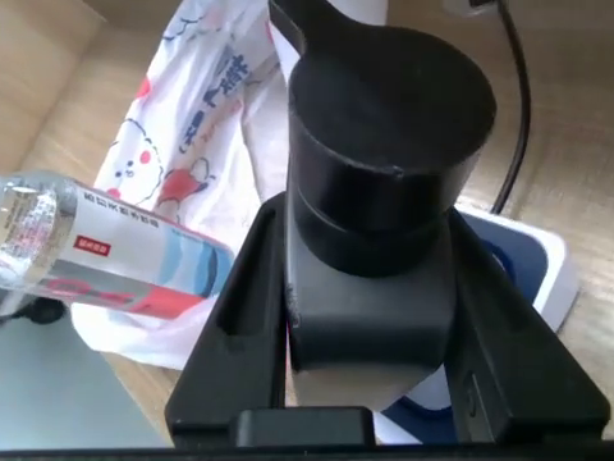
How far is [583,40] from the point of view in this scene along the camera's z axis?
9.49 inches

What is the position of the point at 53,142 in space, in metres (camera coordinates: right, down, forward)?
(-0.370, -0.128, 0.612)

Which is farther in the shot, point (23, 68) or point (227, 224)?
point (23, 68)

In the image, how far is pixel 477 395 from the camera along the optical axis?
0.256 feet

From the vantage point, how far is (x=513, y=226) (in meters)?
0.175

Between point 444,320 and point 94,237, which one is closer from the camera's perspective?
point 444,320

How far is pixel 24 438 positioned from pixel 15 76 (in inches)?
56.17

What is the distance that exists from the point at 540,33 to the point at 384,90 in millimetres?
257

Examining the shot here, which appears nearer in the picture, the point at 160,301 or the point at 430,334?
the point at 430,334

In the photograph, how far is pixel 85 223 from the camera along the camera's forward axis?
0.194 meters

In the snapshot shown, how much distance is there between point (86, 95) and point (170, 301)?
1.687 feet

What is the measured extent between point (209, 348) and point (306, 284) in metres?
0.023

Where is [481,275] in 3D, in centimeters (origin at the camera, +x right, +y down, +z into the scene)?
(3.8, 1.0, 9.0)

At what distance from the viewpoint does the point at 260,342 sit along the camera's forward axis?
0.079 meters

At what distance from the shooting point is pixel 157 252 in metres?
0.223

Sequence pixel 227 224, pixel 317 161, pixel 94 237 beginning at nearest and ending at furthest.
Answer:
1. pixel 317 161
2. pixel 94 237
3. pixel 227 224

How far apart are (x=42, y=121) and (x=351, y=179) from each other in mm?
728

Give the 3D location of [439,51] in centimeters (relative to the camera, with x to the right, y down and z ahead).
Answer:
(2.3, -3.0, 7.0)

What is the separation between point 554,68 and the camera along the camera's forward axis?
9.59 inches

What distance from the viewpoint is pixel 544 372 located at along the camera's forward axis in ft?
0.236

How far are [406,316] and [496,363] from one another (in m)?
0.019

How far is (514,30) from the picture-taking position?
0.269 metres

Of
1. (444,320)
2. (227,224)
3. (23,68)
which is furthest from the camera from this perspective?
(23,68)
